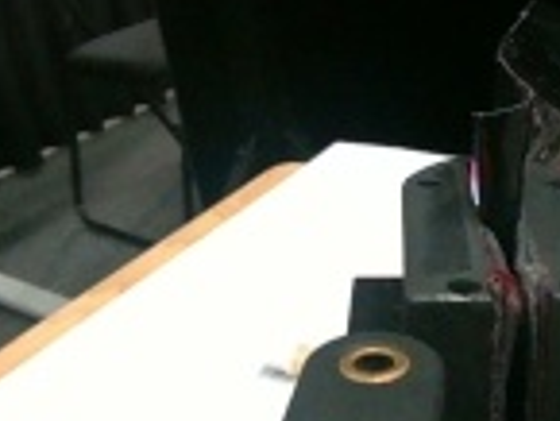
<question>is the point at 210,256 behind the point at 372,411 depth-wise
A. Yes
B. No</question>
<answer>A</answer>
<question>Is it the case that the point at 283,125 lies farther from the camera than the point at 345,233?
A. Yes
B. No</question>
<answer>A</answer>
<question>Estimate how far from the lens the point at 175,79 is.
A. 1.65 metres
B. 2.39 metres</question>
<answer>A</answer>
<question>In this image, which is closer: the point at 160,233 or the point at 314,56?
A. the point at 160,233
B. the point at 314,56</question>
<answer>B</answer>
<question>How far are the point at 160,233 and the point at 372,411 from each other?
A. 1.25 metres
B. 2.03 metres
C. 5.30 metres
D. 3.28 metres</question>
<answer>B</answer>
